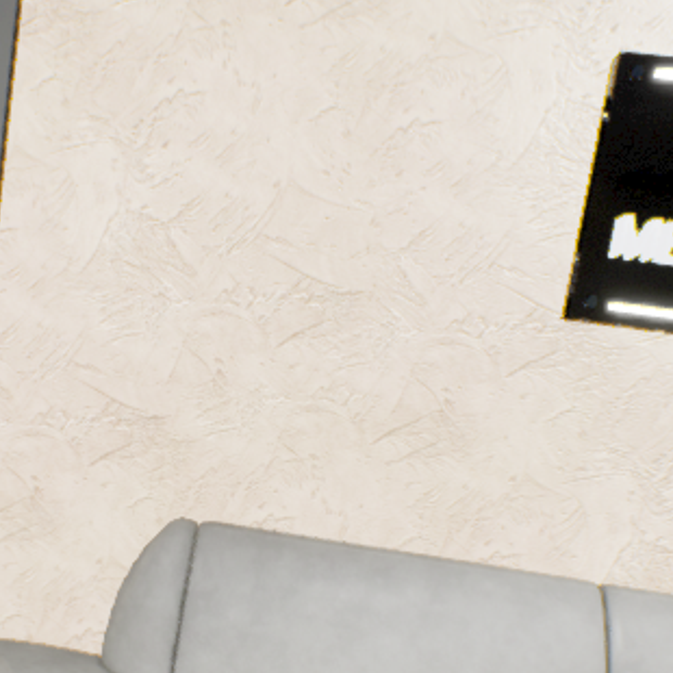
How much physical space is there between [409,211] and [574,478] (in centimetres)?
96

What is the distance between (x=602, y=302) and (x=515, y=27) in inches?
33.2

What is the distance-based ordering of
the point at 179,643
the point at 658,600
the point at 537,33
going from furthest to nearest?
the point at 537,33 > the point at 658,600 > the point at 179,643

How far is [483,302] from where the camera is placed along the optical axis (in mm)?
2272

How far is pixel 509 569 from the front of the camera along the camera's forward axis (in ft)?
6.84

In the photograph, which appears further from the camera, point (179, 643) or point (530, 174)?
point (530, 174)

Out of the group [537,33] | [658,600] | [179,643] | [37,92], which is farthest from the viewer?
[537,33]

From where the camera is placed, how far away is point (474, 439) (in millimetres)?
2228

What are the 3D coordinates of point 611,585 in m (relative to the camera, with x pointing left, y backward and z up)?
(-0.80, -2.12, -0.75)

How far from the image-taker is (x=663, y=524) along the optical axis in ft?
7.39

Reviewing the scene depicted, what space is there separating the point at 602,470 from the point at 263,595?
1.11m

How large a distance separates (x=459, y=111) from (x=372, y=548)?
132cm

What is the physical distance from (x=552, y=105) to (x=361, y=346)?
88 centimetres

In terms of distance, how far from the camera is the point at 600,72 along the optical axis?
2367 millimetres

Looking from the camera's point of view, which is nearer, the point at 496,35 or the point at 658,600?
the point at 658,600

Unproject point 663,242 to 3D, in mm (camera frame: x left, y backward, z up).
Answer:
(-895, -2237, 231)

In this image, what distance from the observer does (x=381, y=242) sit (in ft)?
7.43

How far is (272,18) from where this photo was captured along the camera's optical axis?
230cm

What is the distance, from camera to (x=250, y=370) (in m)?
2.19

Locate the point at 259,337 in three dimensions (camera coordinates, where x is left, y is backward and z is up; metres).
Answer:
(0.25, -2.20, -0.02)

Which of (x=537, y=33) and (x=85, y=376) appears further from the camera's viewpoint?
(x=537, y=33)

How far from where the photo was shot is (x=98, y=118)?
2.23m

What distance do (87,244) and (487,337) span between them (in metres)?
1.27
